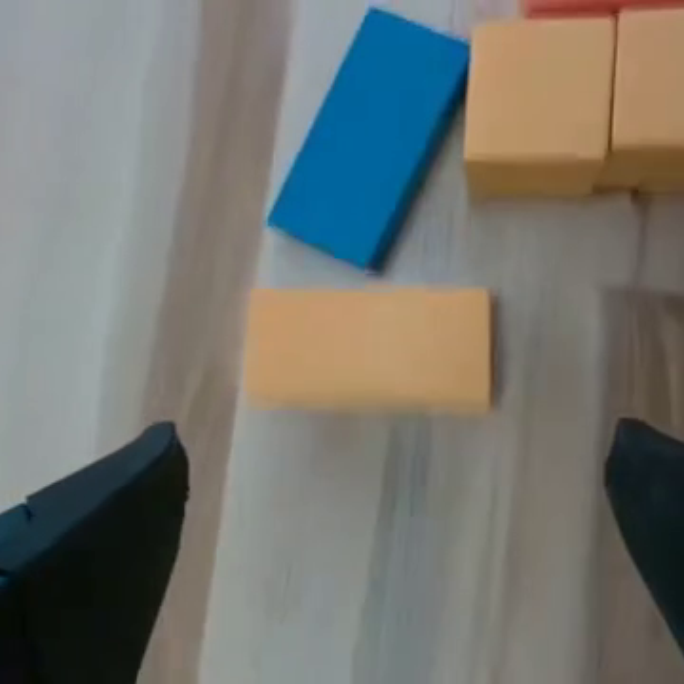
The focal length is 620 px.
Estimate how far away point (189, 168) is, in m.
0.175
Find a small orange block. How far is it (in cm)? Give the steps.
Location: (371, 346)
Edge pixels: (246, 344), (497, 352)
Span in the image = sqrt((497 - 246)**2 + (352 - 344)**2) = 251 px
Physical span ~ 5.8 cm
Distance = focal length * physical span / span in the image = 620 * 5.8 / 251 = 14.3 cm
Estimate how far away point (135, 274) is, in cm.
17.7
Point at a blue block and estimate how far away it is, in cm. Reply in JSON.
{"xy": [371, 137], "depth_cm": 14.5}
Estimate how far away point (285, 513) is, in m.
0.165
